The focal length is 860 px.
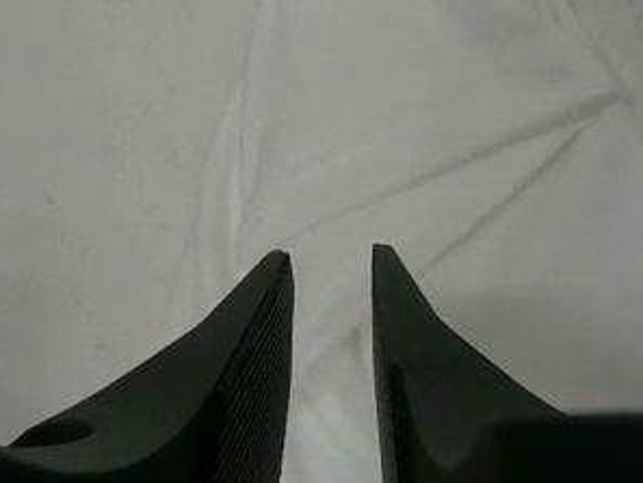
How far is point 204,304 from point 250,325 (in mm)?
178

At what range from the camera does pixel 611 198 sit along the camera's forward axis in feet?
0.634

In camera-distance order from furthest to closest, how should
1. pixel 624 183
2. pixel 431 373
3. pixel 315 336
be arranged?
1. pixel 315 336
2. pixel 624 183
3. pixel 431 373

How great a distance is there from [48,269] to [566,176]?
224 mm

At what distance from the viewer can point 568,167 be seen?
0.655 feet

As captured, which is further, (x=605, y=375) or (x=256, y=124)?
(x=256, y=124)

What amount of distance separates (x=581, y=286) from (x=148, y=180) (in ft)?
0.539

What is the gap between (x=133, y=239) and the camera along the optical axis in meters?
0.311

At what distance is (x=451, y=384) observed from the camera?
8.9 cm

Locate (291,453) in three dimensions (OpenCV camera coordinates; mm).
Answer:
(-9, 62, 260)

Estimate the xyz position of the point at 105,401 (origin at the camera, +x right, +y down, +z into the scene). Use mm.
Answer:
(-22, 16, 89)

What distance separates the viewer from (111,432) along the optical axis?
0.078m

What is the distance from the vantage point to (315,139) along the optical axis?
25.0cm

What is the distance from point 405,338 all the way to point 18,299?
0.961 feet

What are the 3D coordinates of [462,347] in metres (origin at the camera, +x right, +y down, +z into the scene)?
(0.017, 0.012, 0.101)

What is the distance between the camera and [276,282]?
0.427 feet

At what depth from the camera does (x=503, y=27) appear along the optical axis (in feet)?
0.684

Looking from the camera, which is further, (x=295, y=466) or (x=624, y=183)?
(x=295, y=466)

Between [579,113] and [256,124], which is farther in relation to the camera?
[256,124]

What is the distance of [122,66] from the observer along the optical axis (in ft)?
1.029

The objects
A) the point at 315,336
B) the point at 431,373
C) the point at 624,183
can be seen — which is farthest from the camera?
the point at 315,336

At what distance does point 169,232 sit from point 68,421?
0.218m

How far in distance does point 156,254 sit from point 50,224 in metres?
0.068
